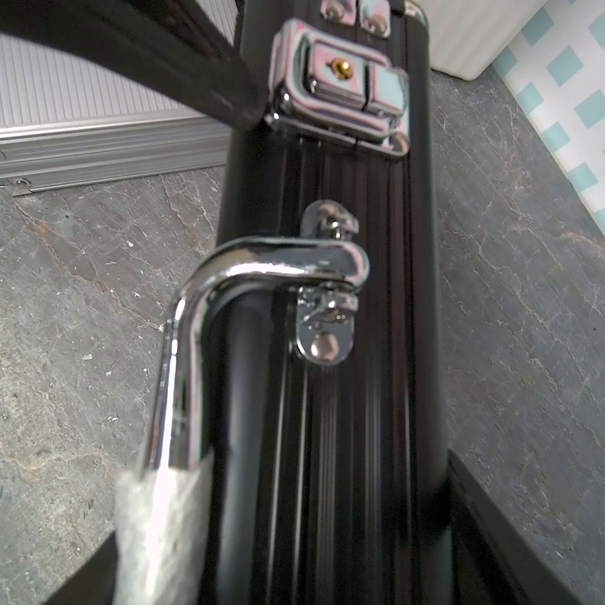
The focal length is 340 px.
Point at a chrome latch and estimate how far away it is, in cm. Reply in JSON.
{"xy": [336, 86], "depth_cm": 8.7}
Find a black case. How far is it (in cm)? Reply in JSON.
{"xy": [329, 515], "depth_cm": 6.7}
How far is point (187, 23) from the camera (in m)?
0.076
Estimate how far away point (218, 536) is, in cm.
6.3
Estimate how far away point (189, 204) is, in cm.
30.2
